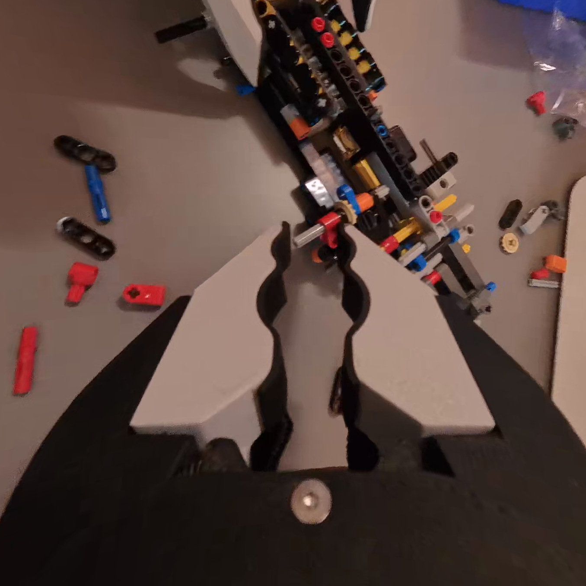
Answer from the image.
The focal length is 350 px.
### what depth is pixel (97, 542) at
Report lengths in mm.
The camera is separated from pixel (97, 542) by 50 mm.

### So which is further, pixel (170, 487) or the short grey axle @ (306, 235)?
Between pixel (170, 487) and the short grey axle @ (306, 235), the more distant from the lens is the short grey axle @ (306, 235).

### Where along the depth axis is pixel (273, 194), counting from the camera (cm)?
In camera coordinates, pixel (273, 194) has a depth of 17.6 cm.

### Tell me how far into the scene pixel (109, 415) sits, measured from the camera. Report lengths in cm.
From the viewpoint of this photo, pixel (109, 415) is 6.9 cm away.

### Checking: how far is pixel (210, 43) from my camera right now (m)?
The camera sees pixel (210, 43) at a depth of 0.169 m.

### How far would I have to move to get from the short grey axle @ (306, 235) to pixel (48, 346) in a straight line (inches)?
A string stretched from the short grey axle @ (306, 235) to pixel (48, 346) would measure 4.4 in.

